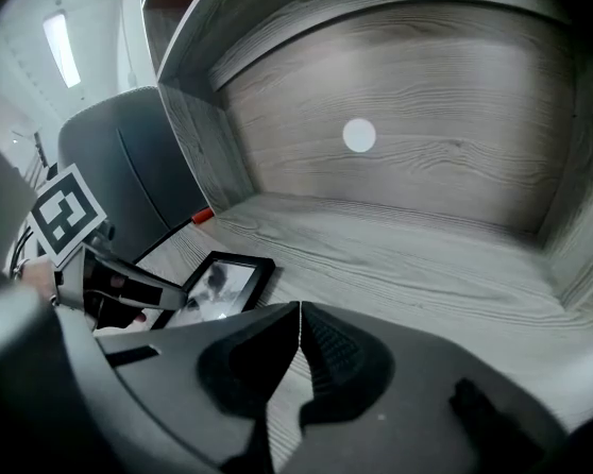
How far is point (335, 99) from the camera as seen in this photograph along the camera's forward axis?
177mm

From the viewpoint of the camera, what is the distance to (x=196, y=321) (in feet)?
0.518

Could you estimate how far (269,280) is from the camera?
0.186 meters

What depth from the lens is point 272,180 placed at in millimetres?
368

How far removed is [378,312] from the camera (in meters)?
0.126

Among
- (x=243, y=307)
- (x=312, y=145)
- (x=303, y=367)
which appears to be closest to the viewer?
(x=303, y=367)

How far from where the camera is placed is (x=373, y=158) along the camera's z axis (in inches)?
8.07

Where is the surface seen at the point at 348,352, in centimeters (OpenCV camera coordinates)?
(2.3, 5.3, 6.3)

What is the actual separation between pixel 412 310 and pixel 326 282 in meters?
0.087

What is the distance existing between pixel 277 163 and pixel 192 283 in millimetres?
275

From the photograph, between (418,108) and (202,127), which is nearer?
(418,108)

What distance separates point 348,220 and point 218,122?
1.203ft

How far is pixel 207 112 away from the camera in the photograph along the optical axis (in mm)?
277

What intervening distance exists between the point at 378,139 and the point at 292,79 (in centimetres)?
16.5

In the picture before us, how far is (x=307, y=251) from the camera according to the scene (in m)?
0.207

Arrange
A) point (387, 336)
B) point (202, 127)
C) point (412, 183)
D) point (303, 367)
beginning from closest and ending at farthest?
point (387, 336) < point (303, 367) < point (412, 183) < point (202, 127)

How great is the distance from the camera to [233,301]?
163mm

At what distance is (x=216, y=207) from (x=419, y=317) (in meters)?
0.420

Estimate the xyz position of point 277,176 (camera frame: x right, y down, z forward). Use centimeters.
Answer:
(-4.3, -13.7, 35.0)

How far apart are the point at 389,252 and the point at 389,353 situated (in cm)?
14.3

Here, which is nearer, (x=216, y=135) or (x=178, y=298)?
(x=178, y=298)

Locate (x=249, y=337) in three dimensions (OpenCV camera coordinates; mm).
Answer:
(-21, 46, 66)

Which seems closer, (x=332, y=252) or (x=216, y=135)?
(x=332, y=252)
